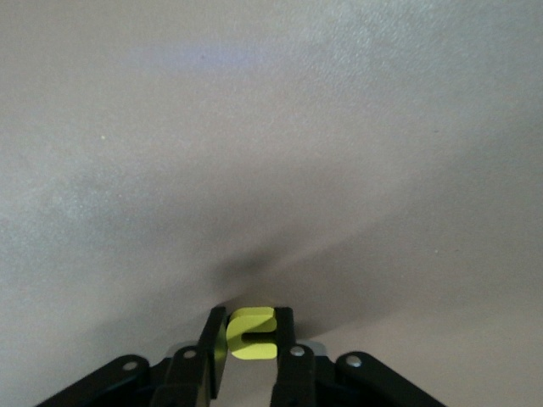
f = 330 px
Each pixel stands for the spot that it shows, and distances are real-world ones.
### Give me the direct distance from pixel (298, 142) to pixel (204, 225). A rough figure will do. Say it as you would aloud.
Six centimetres.

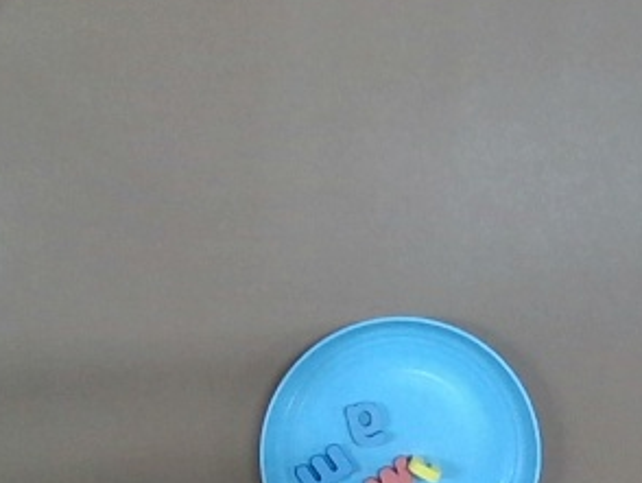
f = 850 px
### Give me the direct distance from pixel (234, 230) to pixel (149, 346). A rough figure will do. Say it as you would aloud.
Ten centimetres.

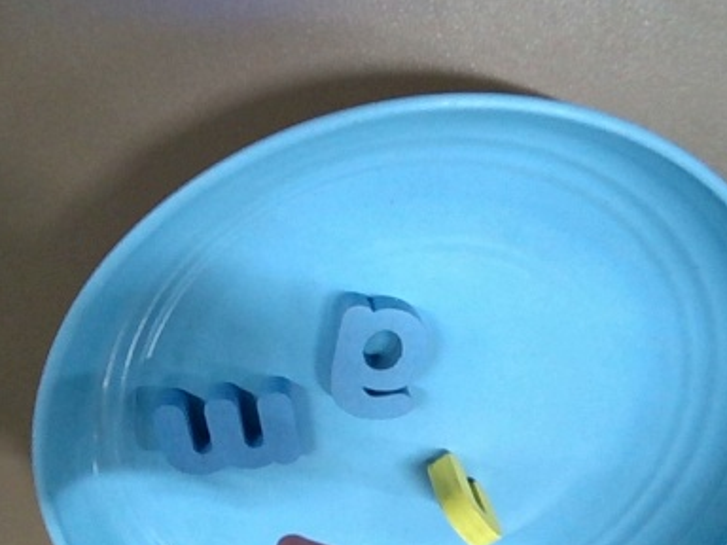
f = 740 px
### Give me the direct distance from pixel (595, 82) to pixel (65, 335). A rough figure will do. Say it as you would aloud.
Thirteen centimetres.

